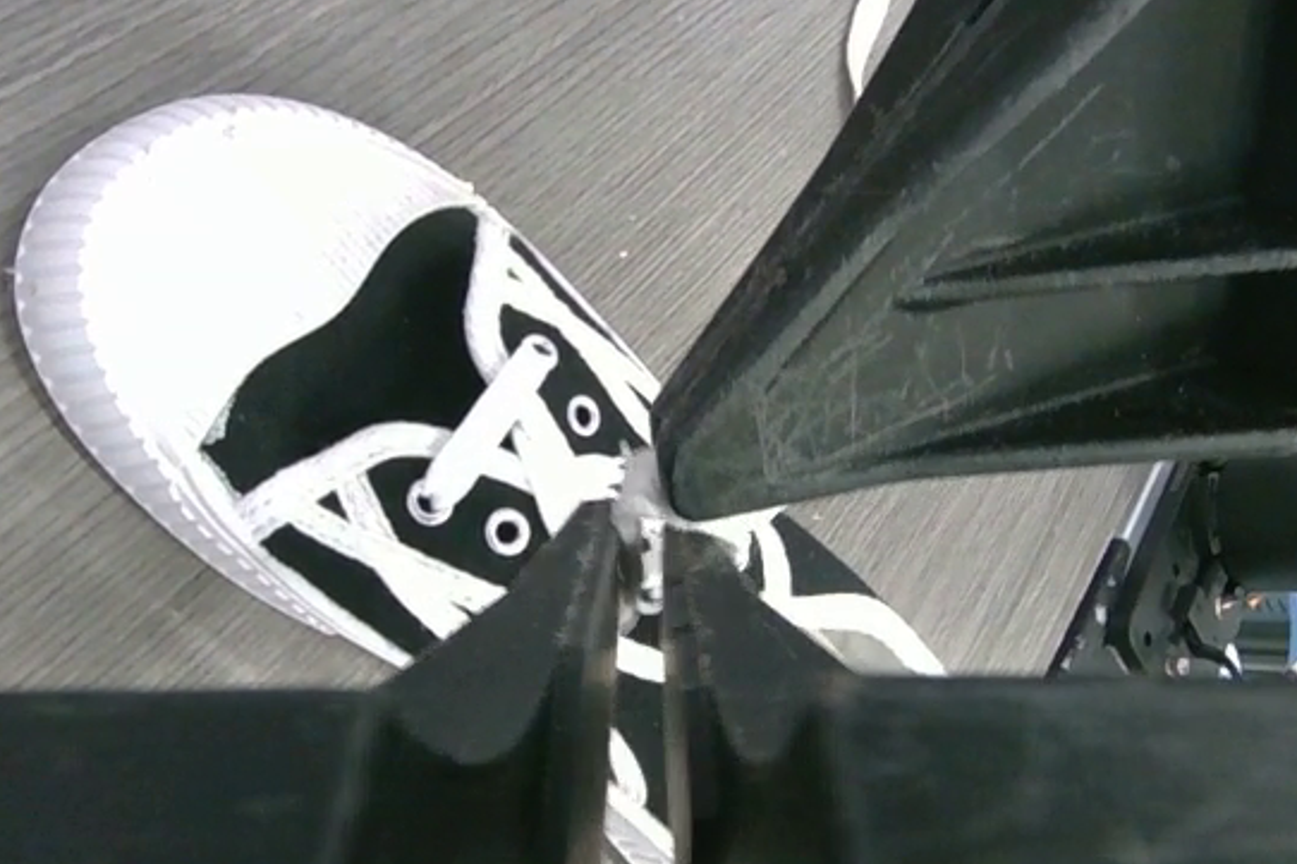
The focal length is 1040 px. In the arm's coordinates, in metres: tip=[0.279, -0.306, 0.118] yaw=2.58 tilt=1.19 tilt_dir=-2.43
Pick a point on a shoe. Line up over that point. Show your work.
Shoe: pixel (345, 386)
Going straight down, the gripper lands at: (631, 527)
Error right in the image ~ -0.021 m
Error up in the image ~ 0.029 m
Image right, in the arm's axes = (cos(yaw), sin(yaw)) = (cos(2.58), sin(2.58)) = (-0.846, 0.533)
Image up, in the arm's axes = (-sin(yaw), cos(yaw)) = (-0.533, -0.846)
Move = error right * image right + error up * image up = -0.021 * (-0.846, 0.533) + 0.029 * (-0.533, -0.846) = (0.002, -0.036) m
Goal = tip + move = (0.279, -0.306) + (0.002, -0.036) = (0.281, -0.342) m
Distance to move = sqrt(0.002**2 + (-0.036)**2) = 0.036 m
Lined up before moving (within 0.02 m)? 0.036 >= 0.02, so no
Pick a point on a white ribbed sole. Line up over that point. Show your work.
White ribbed sole: pixel (142, 362)
Going straight down, the gripper lands at: (631, 527)
Error right in the image ~ -0.055 m
Error up in the image ~ 0.029 m
Image right, in the arm's axes = (cos(yaw), sin(yaw)) = (cos(2.58), sin(2.58)) = (-0.846, 0.533)
Image up, in the arm's axes = (-sin(yaw), cos(yaw)) = (-0.533, -0.846)
Move = error right * image right + error up * image up = -0.055 * (-0.846, 0.533) + 0.029 * (-0.533, -0.846) = (0.031, -0.054) m
Goal = tip + move = (0.279, -0.306) + (0.031, -0.054) = (0.310, -0.360) m
Distance to move = sqrt(0.031**2 + (-0.054)**2) = 0.062 m
Lined up before moving (within 0.02 m)? 0.062 >= 0.02, so no
